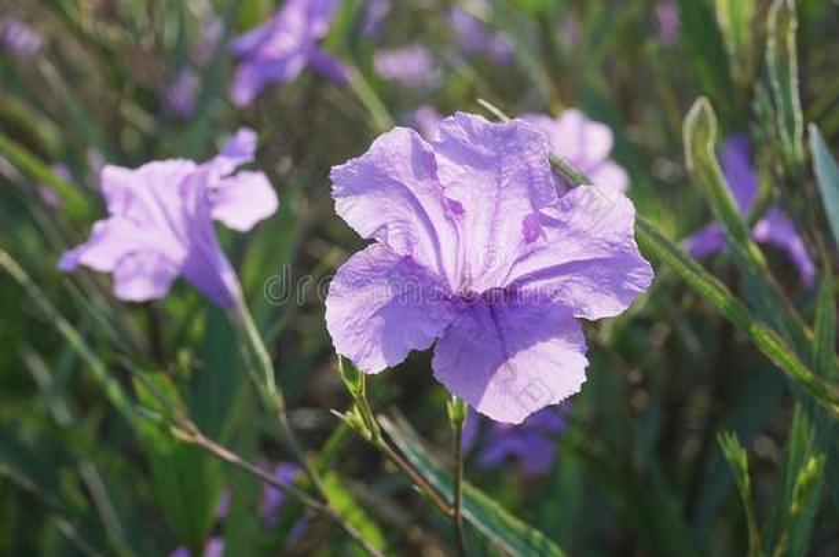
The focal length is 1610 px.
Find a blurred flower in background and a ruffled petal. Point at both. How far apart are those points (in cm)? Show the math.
Blurred flower in background: pixel (175, 223), depth ≈ 29.5 cm
Ruffled petal: pixel (493, 190), depth ≈ 24.4 cm
Difference in the image plane ≈ 5.6 cm
Depth difference = 29.5 - 24.4 = 5.1 cm
Distance = √(difference in the image plane² + depth difference²) = √(5.6² + 5.1²) = 7.6 cm
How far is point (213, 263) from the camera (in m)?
0.292
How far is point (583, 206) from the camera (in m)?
0.240
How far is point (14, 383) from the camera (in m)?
0.399
